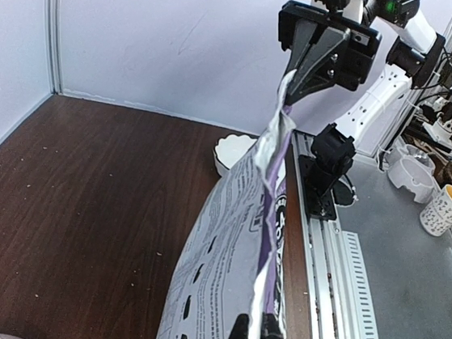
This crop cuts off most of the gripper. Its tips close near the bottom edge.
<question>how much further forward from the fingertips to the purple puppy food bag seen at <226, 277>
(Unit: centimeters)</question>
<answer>Estimated 5.0 cm.</answer>
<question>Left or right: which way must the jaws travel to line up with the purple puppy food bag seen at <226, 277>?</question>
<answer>Confirmed: left.</answer>
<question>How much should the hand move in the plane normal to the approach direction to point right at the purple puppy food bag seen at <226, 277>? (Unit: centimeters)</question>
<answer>The gripper should go 1.7 cm to the left and 2.2 cm down.</answer>
